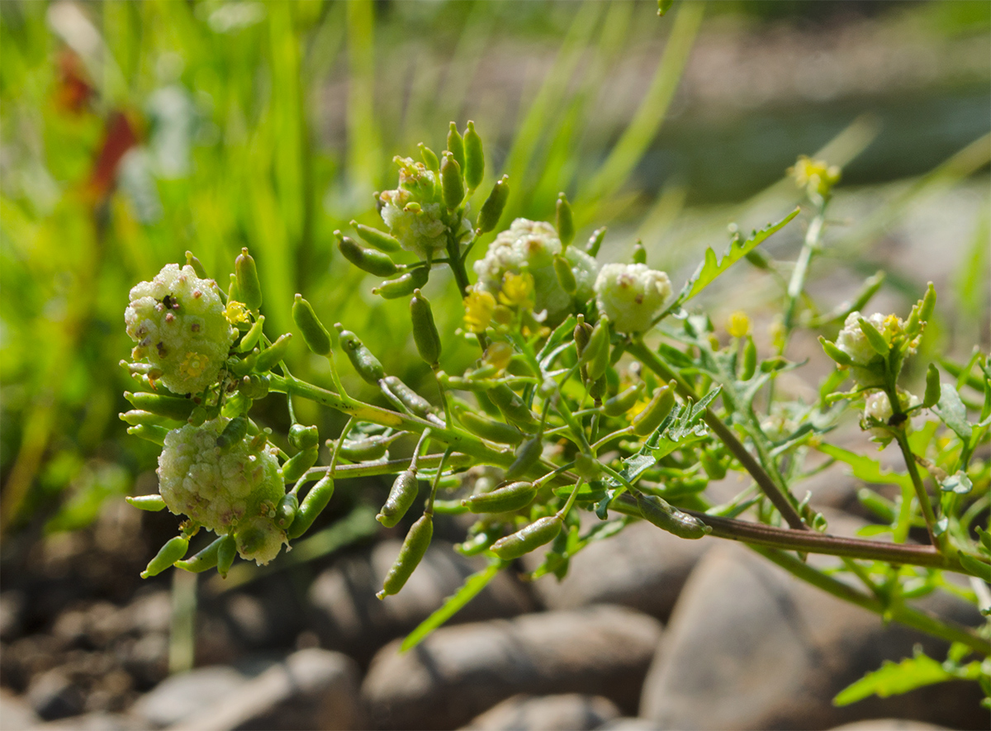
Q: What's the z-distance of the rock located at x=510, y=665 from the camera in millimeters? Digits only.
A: 262
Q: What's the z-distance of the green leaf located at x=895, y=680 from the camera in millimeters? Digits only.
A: 171
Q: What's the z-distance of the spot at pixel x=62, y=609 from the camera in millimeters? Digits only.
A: 313
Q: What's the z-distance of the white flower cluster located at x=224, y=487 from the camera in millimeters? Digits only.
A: 117
